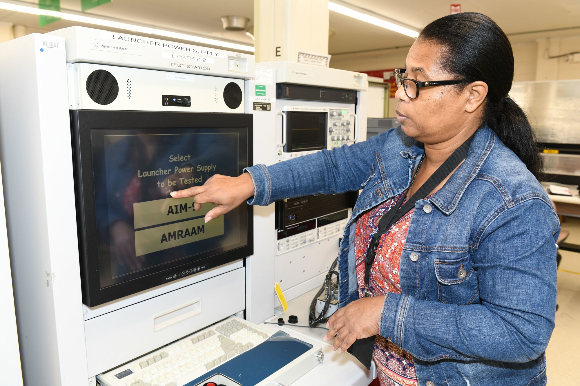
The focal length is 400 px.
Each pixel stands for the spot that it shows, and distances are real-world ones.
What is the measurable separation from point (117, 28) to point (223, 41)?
98.6 inches

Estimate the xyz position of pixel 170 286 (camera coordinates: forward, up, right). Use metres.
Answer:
(1.23, -0.29, -0.37)

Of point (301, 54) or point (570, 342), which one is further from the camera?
point (570, 342)

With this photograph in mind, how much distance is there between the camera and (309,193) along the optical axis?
129cm

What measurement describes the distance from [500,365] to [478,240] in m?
0.33

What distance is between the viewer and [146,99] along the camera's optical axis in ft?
3.54

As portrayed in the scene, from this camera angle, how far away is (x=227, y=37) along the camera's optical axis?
9641 millimetres

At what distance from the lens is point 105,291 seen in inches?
40.8

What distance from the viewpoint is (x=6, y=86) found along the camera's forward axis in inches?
39.6

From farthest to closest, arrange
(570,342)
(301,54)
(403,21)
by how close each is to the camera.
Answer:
(403,21) > (570,342) > (301,54)

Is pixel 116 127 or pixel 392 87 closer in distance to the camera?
pixel 116 127

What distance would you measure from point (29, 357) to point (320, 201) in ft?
3.88

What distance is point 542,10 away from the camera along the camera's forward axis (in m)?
6.77

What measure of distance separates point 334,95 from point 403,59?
1033 cm

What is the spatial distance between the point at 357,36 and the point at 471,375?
31.3ft

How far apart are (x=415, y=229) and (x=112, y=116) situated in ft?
2.59

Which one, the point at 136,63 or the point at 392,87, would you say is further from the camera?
the point at 392,87

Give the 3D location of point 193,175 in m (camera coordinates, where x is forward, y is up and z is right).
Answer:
(1.24, 0.05, -0.29)

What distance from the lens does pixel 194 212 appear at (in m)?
1.26

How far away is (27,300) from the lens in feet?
3.52

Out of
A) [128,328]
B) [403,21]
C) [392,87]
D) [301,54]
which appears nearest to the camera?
[128,328]

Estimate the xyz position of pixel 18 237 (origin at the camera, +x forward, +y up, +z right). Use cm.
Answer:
(105, -12, -71)

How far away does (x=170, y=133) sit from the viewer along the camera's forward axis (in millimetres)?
1145
